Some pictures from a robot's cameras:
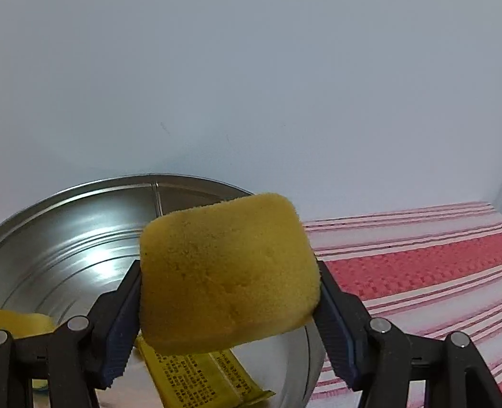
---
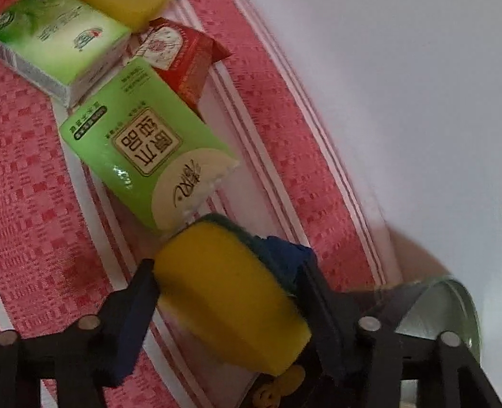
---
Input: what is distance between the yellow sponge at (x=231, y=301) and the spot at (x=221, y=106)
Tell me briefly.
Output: The distance is about 4.3 in.
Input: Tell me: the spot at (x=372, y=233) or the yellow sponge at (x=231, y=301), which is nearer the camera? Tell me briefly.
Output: That's the yellow sponge at (x=231, y=301).
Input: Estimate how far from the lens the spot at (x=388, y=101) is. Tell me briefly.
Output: I'd say 6.7 in.
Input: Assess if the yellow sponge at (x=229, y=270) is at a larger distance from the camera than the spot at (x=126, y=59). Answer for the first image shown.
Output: No
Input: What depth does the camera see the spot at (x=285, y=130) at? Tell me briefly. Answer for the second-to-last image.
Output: About 10.1 in.
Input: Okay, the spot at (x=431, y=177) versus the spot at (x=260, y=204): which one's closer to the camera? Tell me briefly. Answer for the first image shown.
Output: The spot at (x=260, y=204), I think.
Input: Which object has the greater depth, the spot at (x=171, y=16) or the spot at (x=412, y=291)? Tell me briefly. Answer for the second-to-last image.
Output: My answer is the spot at (x=412, y=291).
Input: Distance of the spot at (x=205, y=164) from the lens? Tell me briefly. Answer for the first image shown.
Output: 10.5 in, roughly.
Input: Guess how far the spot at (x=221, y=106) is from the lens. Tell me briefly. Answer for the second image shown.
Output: The camera is 6.3 in from the spot at (x=221, y=106).
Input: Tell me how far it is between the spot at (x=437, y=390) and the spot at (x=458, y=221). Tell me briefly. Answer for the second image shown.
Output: Best guess: 5.4 in.
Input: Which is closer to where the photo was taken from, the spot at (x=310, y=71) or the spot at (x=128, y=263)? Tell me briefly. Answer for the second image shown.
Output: The spot at (x=128, y=263) is in front.
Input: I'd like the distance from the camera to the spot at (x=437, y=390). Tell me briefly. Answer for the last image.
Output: About 2.1 in from the camera.
